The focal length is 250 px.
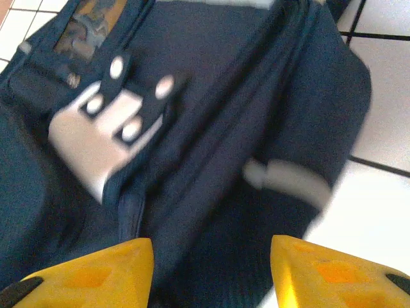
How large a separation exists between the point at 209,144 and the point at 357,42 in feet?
0.519

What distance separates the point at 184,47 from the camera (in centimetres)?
18.4

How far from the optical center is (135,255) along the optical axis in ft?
0.248

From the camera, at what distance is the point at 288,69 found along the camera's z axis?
0.153 meters

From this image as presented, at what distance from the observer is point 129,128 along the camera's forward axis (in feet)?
0.534

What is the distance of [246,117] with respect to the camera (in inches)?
5.73

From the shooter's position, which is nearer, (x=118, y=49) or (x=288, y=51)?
(x=288, y=51)

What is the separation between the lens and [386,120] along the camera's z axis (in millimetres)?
181

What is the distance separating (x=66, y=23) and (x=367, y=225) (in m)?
0.339

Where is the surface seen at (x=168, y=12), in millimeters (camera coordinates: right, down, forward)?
(-30, -121, 210)

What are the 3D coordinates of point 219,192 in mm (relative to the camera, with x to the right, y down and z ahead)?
(8, 20, 138)

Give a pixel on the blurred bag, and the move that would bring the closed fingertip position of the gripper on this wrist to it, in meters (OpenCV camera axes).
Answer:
(211,147), offset (0.002, -0.039, 0.052)

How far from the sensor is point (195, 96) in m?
0.162

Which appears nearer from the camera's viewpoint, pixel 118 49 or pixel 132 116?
pixel 132 116

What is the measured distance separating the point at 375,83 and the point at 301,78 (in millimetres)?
79

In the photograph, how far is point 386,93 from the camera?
0.607ft

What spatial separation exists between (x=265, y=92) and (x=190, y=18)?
0.095 m

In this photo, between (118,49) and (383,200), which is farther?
(118,49)
